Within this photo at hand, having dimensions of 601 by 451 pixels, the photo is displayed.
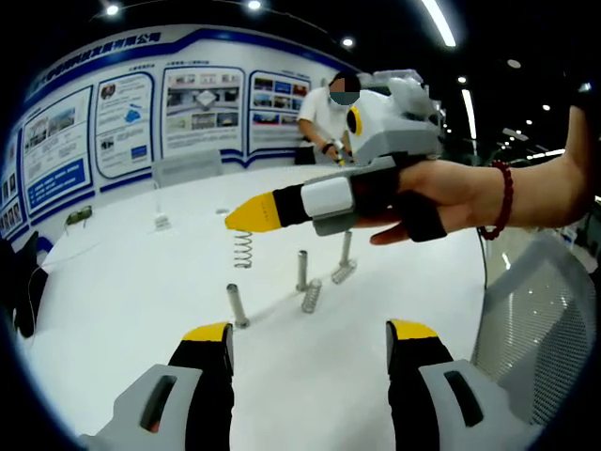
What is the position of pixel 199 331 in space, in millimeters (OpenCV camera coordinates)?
(-59, 56, 89)

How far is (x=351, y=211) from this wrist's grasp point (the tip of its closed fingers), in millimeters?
76

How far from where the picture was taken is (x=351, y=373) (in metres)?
0.151

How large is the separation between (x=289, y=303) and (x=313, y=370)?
9.8 cm

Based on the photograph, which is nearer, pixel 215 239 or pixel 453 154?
pixel 215 239

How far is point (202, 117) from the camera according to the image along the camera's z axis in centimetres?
166.9

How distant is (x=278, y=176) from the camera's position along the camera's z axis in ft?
3.187

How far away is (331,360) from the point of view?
165 mm

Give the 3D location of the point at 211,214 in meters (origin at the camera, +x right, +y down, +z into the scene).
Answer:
(-0.254, -0.042, 0.495)

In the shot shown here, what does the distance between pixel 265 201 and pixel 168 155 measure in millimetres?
2153

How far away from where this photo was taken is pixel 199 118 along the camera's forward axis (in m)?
1.652

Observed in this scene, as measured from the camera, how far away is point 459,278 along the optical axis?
0.271 meters

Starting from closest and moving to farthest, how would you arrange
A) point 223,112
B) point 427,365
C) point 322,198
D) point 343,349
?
point 427,365 → point 322,198 → point 343,349 → point 223,112

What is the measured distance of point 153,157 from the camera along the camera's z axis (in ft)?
4.857

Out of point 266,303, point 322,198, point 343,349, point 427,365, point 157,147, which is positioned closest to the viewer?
point 427,365

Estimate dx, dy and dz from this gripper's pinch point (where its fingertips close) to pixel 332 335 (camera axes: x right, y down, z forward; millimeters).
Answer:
(26, 56, 78)

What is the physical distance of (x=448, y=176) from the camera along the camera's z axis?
0.118 metres

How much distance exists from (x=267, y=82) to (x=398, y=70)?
1673mm

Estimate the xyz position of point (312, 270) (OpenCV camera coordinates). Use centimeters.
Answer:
(1.0, 6.1, 30.2)

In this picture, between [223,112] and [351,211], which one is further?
[223,112]

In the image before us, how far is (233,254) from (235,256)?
0.013 meters

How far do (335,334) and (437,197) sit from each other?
0.555 feet

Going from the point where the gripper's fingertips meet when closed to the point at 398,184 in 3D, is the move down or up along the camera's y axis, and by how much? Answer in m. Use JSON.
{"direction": "up", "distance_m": 0.091}

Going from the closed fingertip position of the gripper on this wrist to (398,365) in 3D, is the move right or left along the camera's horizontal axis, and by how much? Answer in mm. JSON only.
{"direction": "right", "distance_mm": 35}

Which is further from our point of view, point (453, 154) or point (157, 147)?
point (453, 154)

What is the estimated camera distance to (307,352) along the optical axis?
0.571 feet

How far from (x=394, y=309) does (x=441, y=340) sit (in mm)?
78
